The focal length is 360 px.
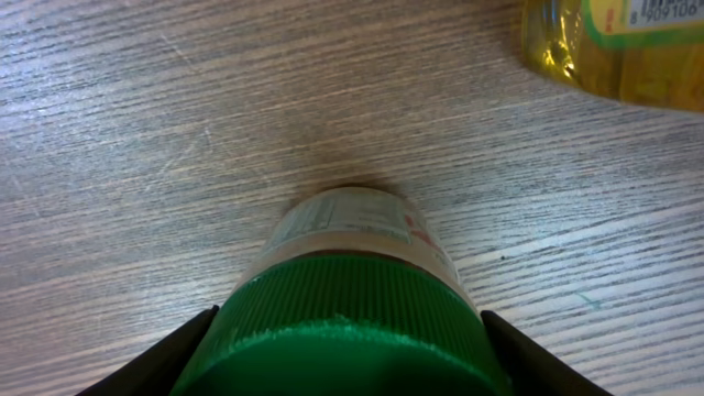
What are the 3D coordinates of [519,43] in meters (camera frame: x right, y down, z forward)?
(0.057, -0.051, 0.119)

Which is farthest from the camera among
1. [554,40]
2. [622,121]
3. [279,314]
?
[622,121]

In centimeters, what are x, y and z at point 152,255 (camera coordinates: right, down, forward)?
(-7.6, 2.3, 13.7)

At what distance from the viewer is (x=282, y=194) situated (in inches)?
5.19

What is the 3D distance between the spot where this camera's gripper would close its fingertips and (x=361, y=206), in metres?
0.035

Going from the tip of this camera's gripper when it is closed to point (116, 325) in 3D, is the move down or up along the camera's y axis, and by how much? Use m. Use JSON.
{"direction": "down", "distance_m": 0.018}

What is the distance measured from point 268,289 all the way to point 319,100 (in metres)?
0.072

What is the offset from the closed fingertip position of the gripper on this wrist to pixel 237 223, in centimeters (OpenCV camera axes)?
(-4.2, -2.5, 4.0)

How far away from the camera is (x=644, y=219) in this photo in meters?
0.145

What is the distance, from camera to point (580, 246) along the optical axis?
0.484 feet

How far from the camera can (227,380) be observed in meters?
0.061

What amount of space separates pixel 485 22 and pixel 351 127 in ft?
0.182

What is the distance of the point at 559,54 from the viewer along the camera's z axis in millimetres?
104

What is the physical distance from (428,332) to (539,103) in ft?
0.331

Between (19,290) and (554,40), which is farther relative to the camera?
(19,290)

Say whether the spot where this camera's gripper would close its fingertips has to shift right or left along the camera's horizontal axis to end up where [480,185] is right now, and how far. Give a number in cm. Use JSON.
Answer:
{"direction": "right", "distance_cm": 5.0}

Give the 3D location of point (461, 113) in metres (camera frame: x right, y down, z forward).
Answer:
(0.040, -0.029, 0.126)

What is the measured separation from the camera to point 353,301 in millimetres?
64

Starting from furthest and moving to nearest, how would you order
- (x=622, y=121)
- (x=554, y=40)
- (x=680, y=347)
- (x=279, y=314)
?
1. (x=680, y=347)
2. (x=622, y=121)
3. (x=554, y=40)
4. (x=279, y=314)

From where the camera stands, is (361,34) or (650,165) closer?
(361,34)

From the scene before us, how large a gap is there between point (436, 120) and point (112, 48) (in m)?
0.108

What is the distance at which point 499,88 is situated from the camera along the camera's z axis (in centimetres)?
12.3

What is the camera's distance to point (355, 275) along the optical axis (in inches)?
2.83

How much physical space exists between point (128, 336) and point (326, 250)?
0.121 metres

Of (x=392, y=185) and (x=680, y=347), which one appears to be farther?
(x=680, y=347)

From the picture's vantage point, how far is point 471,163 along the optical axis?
132 mm

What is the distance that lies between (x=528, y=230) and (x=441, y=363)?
102 mm
